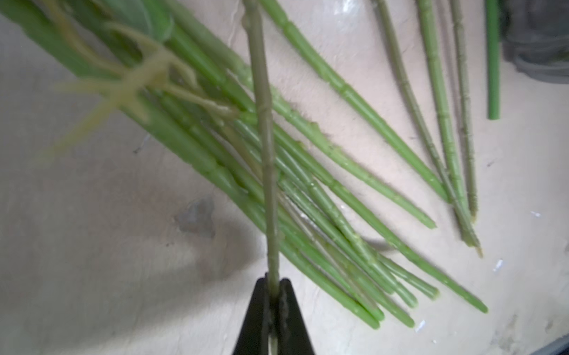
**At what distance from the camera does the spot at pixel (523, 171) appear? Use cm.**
17.5 cm

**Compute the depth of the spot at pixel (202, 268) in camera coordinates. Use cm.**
10.3 cm

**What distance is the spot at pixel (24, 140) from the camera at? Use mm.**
71 mm

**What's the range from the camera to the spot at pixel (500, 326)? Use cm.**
21.0 cm

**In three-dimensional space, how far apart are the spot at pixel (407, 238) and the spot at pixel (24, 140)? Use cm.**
17.8 cm

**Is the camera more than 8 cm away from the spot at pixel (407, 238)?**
yep

